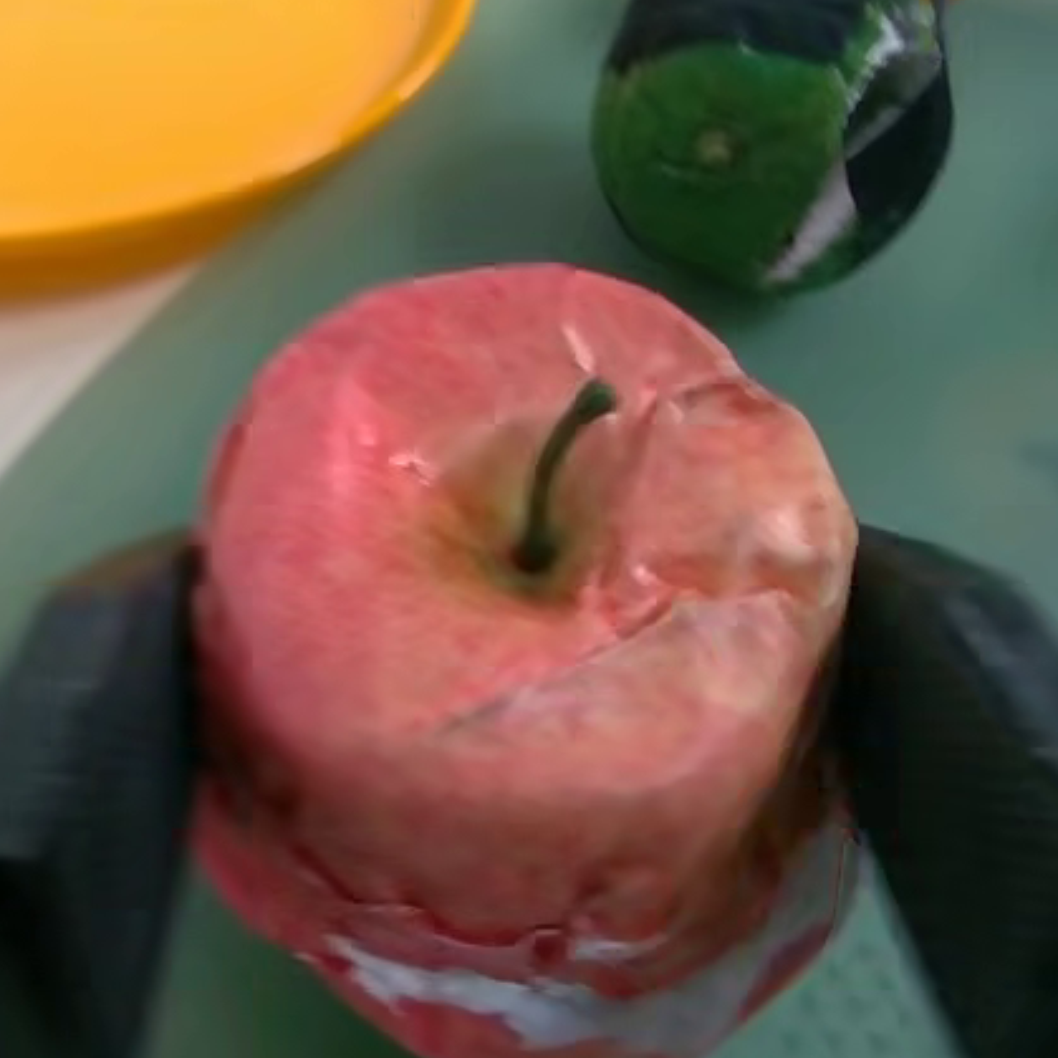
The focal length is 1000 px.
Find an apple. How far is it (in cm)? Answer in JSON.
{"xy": [529, 551], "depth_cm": 8.1}
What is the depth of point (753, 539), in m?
0.079
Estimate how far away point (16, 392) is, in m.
0.178
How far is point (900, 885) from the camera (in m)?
0.078
